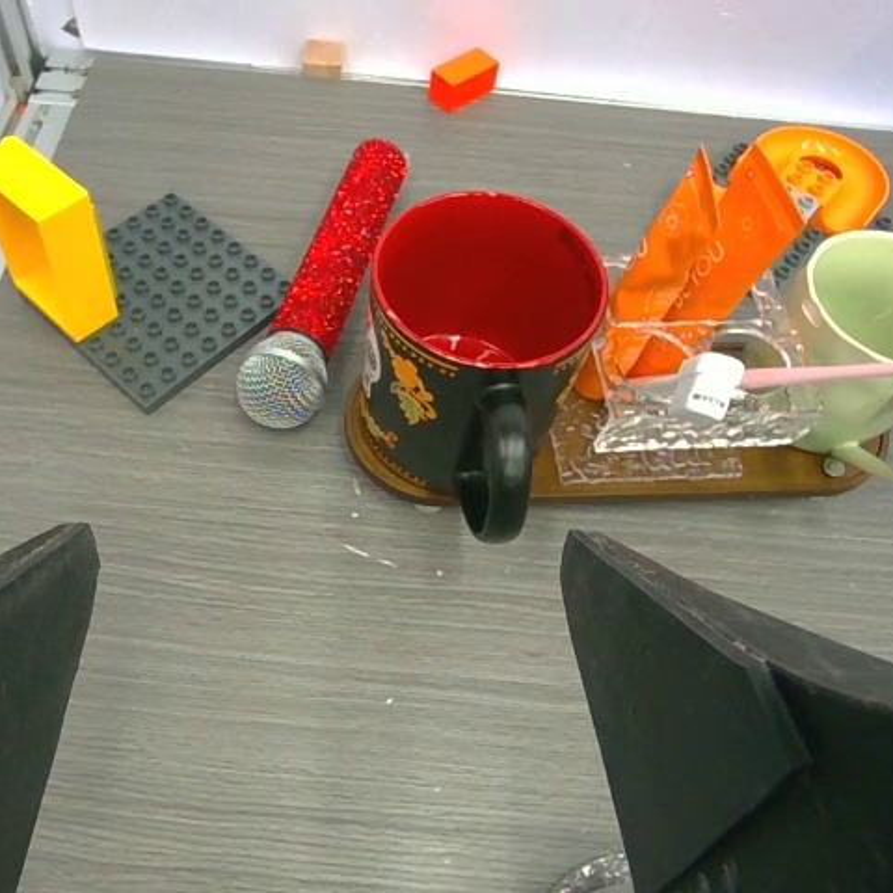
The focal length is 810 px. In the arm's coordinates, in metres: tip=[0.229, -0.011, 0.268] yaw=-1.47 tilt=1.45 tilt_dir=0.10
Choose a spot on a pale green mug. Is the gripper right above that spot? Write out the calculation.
Pale green mug: pixel (884, 298)
Going straight down, the gripper lands at: (309, 796)
Gap right in the image ≈ 0.299 m
Gap up in the image ≈ 0.231 m
Image right, in the arm's axes = (cos(yaw), sin(yaw)) = (cos(-1.47), sin(-1.47)) = (0.101, -0.995)
Image up, in the arm's axes = (-sin(yaw), cos(yaw)) = (0.995, 0.101)
Move = gap right * image right + gap up * image up = 0.299 * (0.101, -0.995) + 0.231 * (0.995, 0.101) = (0.260, -0.274) m
Target = tip + move = (0.229, -0.011) + (0.260, -0.274) = (0.489, -0.285) m
Distance to move = sqrt(0.260^2 + (-0.274)^2) = 0.378 m
Lined up (within 0.02 m)? 0.378 >= 0.02, so no
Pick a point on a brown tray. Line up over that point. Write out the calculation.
Brown tray: pixel (782, 469)
Going straight down, the gripper lands at: (309, 796)
Gap right in the image ≈ 0.253 m
Gap up in the image ≈ 0.160 m
Image right, in the arm's axes = (cos(yaw), sin(yaw)) = (cos(-1.47), sin(-1.47)) = (0.101, -0.995)
Image up, in the arm's axes = (-sin(yaw), cos(yaw)) = (0.995, 0.101)
Move = gap right * image right + gap up * image up = 0.253 * (0.101, -0.995) + 0.160 * (0.995, 0.101) = (0.185, -0.236) m
Target = tip + move = (0.229, -0.011) + (0.185, -0.236) = (0.414, -0.247) m
Distance to move = sqrt(0.185^2 + (-0.236)^2) = 0.300 m
Lined up already (within 0.02 m)? 0.300 >= 0.02, so no
